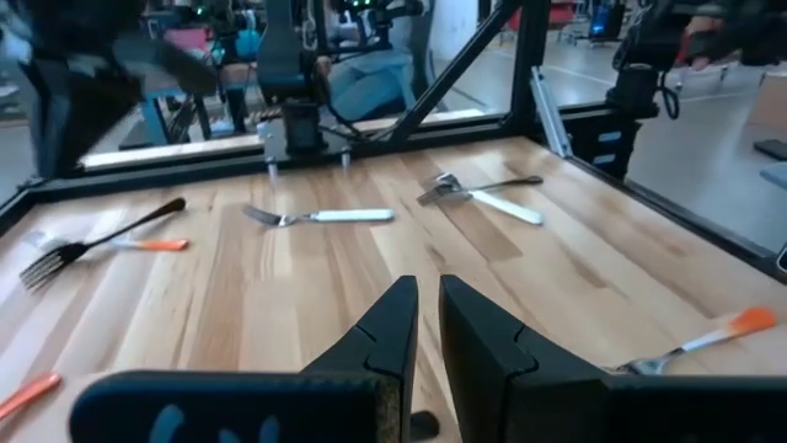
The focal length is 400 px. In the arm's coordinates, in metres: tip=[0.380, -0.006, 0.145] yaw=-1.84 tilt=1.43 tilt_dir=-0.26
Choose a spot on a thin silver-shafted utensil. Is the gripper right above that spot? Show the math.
Thin silver-shafted utensil: pixel (277, 220)
Spot straight below the gripper: below the picture
Gap right in the picture ≈ -0.159 m
Gap up in the picture ≈ 0.320 m
Picture right, in the arm's axes = (cos(yaw), sin(yaw)) = (cos(-1.84), sin(-1.84)) = (-0.266, -0.964)
Picture up, in the arm's axes = (-sin(yaw), cos(yaw)) = (0.964, -0.266)
Move = gap right × picture right + gap up × picture up = -0.159 × (-0.266, -0.964) + 0.320 × (0.964, -0.266) = (0.351, 0.068) m
Goal = tip + move = (0.380, -0.006) + (0.351, 0.068) = (0.731, 0.062) m
Distance to move = √(0.351² + 0.068²) = 0.358 m
Lined up (within 0.02 m)? 0.358 ≥ 0.02, so no
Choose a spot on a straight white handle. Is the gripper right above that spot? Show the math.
Straight white handle: pixel (523, 213)
Spot straight below the gripper: below the picture
Gap right in the picture ≈ 0.121 m
Gap up in the picture ≈ 0.313 m
Picture right, in the arm's axes = (cos(yaw), sin(yaw)) = (cos(-1.84), sin(-1.84)) = (-0.266, -0.964)
Picture up, in the arm's axes = (-sin(yaw), cos(yaw)) = (0.964, -0.266)
Move = gap right × picture right + gap up × picture up = 0.121 × (-0.266, -0.964) + 0.313 × (0.964, -0.266) = (0.270, -0.200) m
Goal = tip + move = (0.380, -0.006) + (0.270, -0.200) = (0.650, -0.206) m
Distance to move = √(0.270² + (-0.200)²) = 0.336 m
Lined up (within 0.02 m)? 0.336 ≥ 0.02, so no
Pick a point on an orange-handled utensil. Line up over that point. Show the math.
Orange-handled utensil: pixel (44, 383)
Spot straight below the gripper: below the picture
Gap right in the picture ≈ -0.267 m
Gap up in the picture ≈ 0.102 m
Picture right, in the arm's axes = (cos(yaw), sin(yaw)) = (cos(-1.84), sin(-1.84)) = (-0.266, -0.964)
Picture up, in the arm's axes = (-sin(yaw), cos(yaw)) = (0.964, -0.266)
Move = gap right × picture right + gap up × picture up = -0.267 × (-0.266, -0.964) + 0.102 × (0.964, -0.266) = (0.169, 0.230) m
Goal = tip + move = (0.380, -0.006) + (0.169, 0.230) = (0.549, 0.224) m
Distance to move = √(0.169² + 0.230²) = 0.285 m
Already lined up (within 0.02 m)? 0.285 ≥ 0.02, so no
